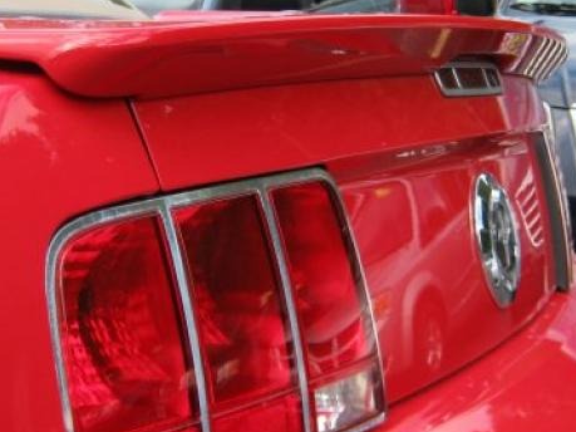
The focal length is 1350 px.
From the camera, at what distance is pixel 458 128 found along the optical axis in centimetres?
208

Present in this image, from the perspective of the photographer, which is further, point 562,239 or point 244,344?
point 562,239

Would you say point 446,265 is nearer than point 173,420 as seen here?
No

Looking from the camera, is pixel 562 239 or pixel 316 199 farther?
pixel 562 239

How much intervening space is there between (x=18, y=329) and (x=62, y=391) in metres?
0.08

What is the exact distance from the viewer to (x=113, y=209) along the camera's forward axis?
1.43 metres

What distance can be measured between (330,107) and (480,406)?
19.1 inches

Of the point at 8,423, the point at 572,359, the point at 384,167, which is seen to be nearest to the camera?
the point at 8,423

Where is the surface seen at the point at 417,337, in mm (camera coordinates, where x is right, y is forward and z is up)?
(179, 1870, -167)

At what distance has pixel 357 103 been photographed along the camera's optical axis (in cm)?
183

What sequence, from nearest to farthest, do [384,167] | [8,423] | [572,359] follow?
1. [8,423]
2. [384,167]
3. [572,359]

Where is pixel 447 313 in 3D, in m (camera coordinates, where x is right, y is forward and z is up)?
(0.23, 1.96, -0.14)

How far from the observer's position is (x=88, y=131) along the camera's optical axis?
143 centimetres

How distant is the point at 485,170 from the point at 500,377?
0.34 m

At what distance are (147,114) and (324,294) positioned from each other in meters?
0.33

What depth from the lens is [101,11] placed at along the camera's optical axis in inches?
106

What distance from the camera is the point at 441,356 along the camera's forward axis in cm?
194

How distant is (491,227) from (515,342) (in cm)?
19

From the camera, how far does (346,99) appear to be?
182 centimetres

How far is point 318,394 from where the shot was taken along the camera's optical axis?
164cm

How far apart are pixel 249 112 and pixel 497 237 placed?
2.21ft

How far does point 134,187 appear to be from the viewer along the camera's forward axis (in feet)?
4.78

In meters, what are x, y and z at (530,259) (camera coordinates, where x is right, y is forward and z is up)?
(0.42, 2.35, -0.08)
